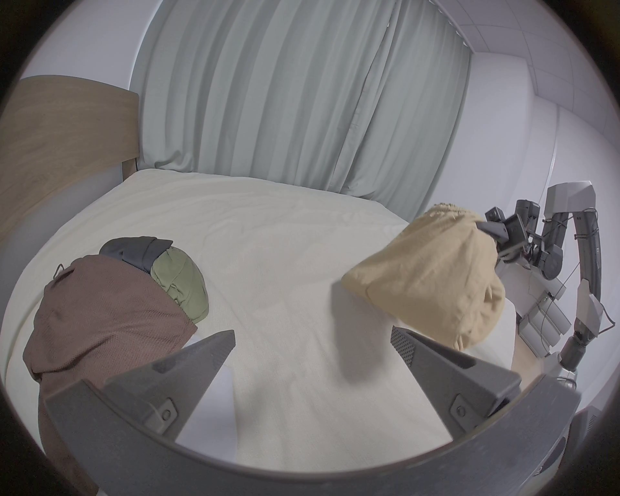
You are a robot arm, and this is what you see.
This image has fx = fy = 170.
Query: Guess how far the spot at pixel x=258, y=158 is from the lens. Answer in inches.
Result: 39.8 inches
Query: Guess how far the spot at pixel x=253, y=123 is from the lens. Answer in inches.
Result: 33.9 inches
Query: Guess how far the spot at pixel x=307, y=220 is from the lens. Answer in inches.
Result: 25.7 inches
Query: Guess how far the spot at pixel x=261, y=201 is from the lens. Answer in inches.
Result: 27.2 inches
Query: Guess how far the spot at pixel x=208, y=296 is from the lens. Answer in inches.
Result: 9.9 inches
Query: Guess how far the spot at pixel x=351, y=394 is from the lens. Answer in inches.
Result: 7.2 inches
